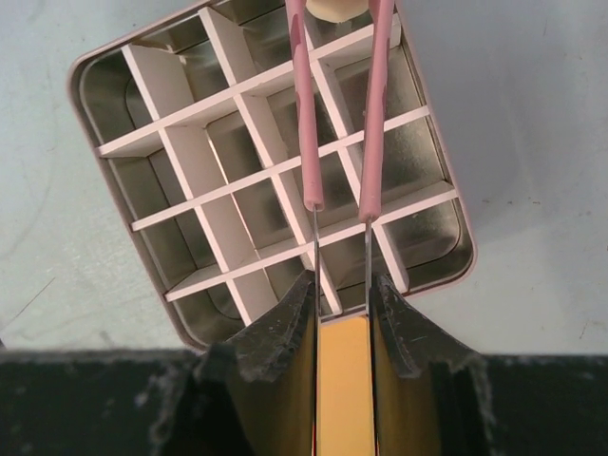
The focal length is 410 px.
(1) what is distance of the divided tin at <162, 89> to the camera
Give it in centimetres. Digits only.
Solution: 24.1
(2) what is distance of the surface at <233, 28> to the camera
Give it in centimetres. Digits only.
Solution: 24.2
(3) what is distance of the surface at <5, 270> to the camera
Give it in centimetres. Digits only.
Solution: 33.9
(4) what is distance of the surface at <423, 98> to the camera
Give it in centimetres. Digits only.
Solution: 20.2
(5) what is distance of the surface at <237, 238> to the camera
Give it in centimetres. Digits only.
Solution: 26.4
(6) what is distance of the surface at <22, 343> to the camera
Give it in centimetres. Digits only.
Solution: 35.3
